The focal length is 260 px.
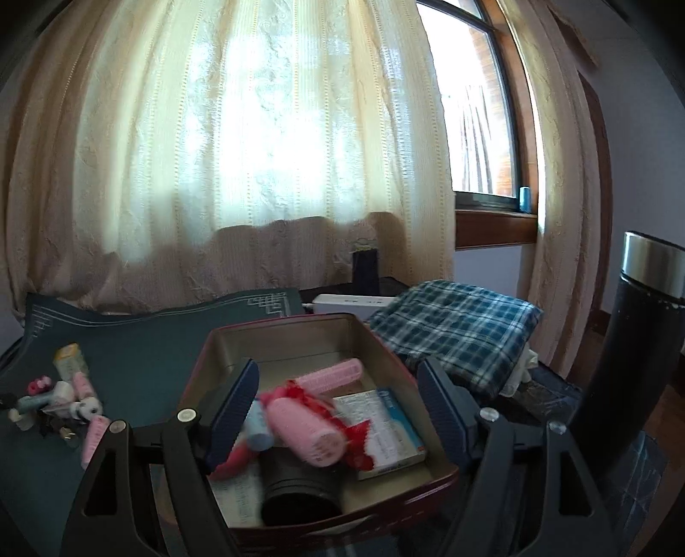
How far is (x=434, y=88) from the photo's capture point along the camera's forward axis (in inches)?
15.45

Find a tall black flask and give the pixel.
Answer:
[634,343]

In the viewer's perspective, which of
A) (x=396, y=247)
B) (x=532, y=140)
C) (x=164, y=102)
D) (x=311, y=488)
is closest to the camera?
(x=311, y=488)

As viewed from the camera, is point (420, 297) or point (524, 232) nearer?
point (420, 297)

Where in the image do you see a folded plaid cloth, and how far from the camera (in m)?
(450,326), 0.268 m

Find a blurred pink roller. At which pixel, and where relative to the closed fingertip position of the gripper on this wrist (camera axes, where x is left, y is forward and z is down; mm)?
(308, 433), offset (19, 17, 51)

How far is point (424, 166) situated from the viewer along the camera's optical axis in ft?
1.532

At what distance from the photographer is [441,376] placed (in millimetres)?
90

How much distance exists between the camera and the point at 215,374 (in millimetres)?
265

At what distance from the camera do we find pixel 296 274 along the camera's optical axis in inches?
23.20

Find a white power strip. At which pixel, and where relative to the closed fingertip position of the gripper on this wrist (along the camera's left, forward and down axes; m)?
(351,302), offset (-0.023, 0.315, -0.019)

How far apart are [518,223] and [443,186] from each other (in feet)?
1.827

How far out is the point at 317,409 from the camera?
7.68 inches

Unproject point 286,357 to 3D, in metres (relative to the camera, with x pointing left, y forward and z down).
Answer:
(0.066, 0.331, 0.085)

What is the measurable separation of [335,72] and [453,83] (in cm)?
65.0

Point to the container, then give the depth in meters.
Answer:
[278, 339], 0.323 meters

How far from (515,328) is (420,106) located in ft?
1.496

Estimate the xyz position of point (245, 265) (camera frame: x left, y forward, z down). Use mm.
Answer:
(199, 549, -57)

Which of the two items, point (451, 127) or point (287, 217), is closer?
point (287, 217)

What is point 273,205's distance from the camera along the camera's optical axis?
52.2cm

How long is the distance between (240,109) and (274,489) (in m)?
0.596

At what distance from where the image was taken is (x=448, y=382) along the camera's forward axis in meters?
0.087
